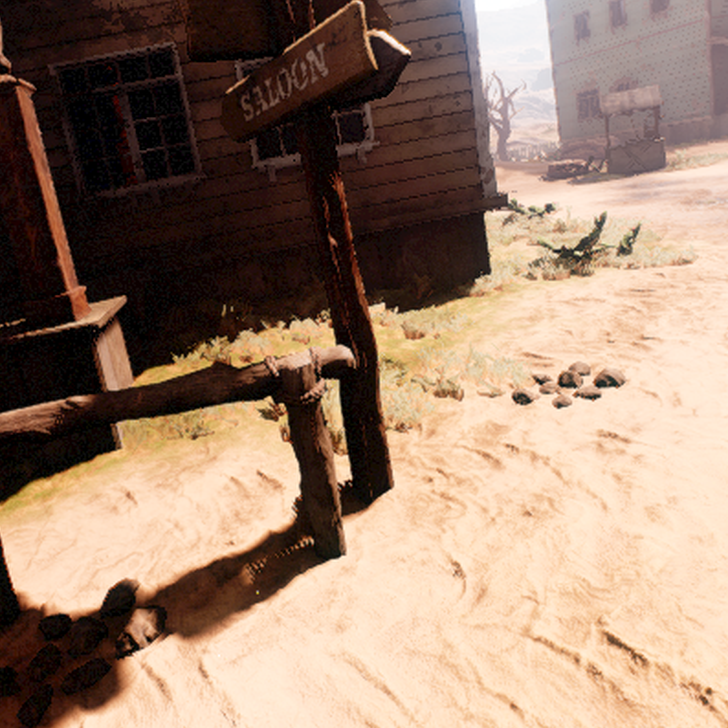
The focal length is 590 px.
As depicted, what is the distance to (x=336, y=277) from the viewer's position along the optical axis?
2.76 metres

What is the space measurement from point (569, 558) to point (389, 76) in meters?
2.09

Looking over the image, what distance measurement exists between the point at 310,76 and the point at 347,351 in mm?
1195

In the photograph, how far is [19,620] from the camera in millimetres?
2577

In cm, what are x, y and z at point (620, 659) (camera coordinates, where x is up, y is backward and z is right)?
(-91, -215, 78)

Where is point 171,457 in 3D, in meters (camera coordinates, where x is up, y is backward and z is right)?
(-0.61, -3.90, -1.31)

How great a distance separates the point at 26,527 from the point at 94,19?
5.26 metres

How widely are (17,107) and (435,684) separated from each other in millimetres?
3861

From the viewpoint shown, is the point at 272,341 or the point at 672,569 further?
the point at 272,341

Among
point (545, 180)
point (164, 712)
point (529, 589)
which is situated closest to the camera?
point (164, 712)

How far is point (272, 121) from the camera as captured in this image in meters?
2.62

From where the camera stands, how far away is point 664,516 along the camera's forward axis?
2789 millimetres

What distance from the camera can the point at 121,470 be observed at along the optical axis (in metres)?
3.84

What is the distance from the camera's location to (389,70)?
2403 mm

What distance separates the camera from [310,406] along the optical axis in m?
2.53

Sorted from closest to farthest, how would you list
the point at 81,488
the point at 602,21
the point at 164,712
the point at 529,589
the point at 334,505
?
the point at 164,712 → the point at 529,589 → the point at 334,505 → the point at 81,488 → the point at 602,21

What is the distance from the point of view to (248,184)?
641 centimetres

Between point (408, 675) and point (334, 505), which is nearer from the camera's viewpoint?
point (408, 675)

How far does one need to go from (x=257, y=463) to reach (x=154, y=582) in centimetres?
112

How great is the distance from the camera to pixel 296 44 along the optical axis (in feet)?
7.60

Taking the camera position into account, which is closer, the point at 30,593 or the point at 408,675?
the point at 408,675

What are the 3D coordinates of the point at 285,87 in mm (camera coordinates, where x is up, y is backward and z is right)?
(1239, -2461, -355)

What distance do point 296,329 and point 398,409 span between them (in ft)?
6.28
